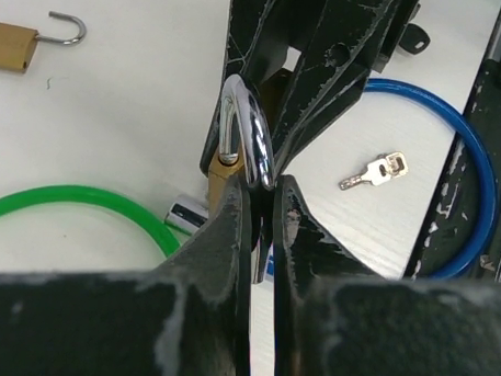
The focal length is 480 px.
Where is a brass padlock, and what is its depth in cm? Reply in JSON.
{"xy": [10, 45], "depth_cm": 36.0}
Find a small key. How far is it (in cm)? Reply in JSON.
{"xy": [388, 167], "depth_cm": 37.4}
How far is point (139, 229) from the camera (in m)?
0.334
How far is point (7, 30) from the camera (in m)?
0.364
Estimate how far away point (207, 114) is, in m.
0.374
